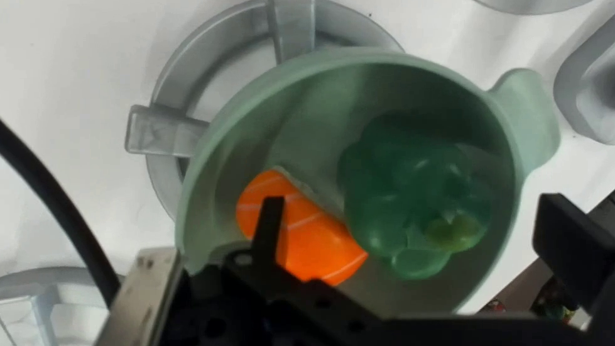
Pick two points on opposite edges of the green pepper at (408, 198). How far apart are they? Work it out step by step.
Real span ≈ 4.7 cm
Endpoints: (364, 249), (458, 143)
Span in pixels = √((458 - 364)² + (249 - 143)²) = 142 px
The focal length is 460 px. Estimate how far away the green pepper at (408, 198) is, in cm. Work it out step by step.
Distance = focal length · real span / span in pixels = 460 · 4.7 / 142 = 15.2 cm
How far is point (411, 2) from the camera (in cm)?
20.2
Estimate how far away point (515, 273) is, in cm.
28.0
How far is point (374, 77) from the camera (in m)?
0.16
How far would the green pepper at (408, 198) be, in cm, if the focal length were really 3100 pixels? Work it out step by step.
Distance = focal length · real span / span in pixels = 3100 · 4.7 / 142 = 102.6 cm
